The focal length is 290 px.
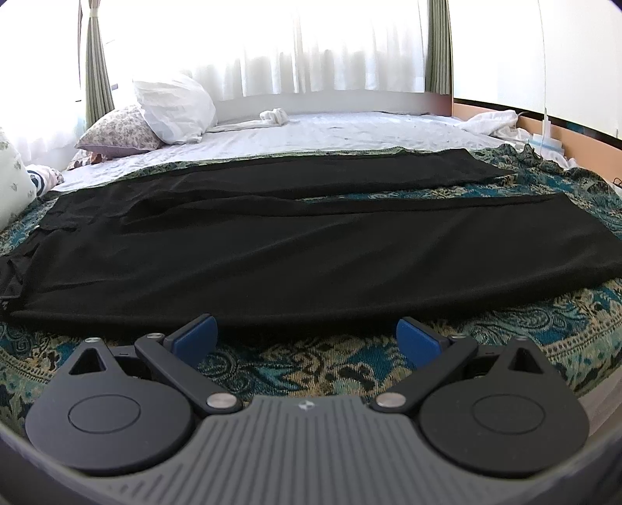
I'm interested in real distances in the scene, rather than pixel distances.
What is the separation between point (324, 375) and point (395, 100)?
184.1cm

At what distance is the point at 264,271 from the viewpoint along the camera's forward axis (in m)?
0.227

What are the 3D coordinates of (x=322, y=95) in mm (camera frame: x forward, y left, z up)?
(1574, -90, 914)

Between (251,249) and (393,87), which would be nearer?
(251,249)

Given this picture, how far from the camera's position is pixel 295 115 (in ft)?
5.247

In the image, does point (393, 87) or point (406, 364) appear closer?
point (406, 364)

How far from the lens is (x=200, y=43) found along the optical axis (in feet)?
4.453

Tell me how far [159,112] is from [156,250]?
3.234 ft

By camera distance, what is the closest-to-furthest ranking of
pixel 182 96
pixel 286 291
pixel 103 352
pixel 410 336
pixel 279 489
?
pixel 279 489 < pixel 103 352 < pixel 410 336 < pixel 286 291 < pixel 182 96

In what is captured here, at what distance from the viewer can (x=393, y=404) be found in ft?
0.180

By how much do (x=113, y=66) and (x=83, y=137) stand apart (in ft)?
2.841

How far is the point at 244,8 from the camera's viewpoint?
1266 mm

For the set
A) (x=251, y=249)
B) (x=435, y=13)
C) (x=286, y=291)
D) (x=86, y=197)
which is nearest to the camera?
(x=286, y=291)

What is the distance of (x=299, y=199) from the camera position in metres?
0.373

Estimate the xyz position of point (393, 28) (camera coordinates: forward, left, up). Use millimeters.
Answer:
(1365, -534, 1359)

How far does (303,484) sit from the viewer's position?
0.034 m

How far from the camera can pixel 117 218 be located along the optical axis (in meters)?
0.319

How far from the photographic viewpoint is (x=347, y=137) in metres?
0.820

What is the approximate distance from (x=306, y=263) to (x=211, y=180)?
301 mm

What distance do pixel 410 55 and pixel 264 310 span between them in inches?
74.92

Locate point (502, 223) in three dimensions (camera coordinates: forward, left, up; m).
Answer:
(0.279, -0.224, 0.028)

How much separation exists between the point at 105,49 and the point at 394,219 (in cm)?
216.6

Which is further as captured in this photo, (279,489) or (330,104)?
(330,104)
